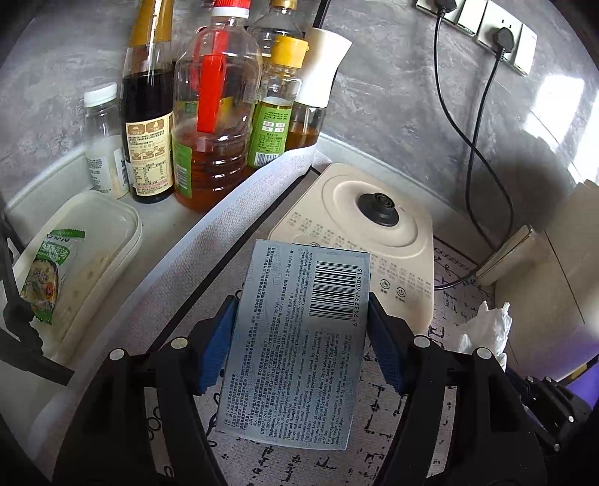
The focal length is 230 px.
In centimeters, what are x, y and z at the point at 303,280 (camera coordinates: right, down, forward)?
(0.2, 2.0, 11.0)

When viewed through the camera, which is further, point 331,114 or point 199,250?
point 331,114

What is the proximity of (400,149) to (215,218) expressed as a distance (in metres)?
0.271

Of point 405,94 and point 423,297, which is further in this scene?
point 405,94

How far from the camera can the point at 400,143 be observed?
0.293 metres

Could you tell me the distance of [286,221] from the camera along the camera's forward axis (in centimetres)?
21.4

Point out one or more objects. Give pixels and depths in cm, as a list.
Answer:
- blue box (295, 343): 9.8 cm

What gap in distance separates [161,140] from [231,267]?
143 millimetres

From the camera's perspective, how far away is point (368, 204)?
261mm

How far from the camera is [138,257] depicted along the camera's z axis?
0.581 ft

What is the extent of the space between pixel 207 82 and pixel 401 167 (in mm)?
287

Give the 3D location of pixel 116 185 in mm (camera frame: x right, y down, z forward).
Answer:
(-208, -62, 197)

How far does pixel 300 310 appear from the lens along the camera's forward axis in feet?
0.342

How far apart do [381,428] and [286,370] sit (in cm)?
12.1

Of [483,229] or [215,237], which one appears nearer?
[215,237]

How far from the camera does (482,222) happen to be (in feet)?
0.952

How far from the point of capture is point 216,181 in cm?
21.2

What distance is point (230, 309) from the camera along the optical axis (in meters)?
0.103
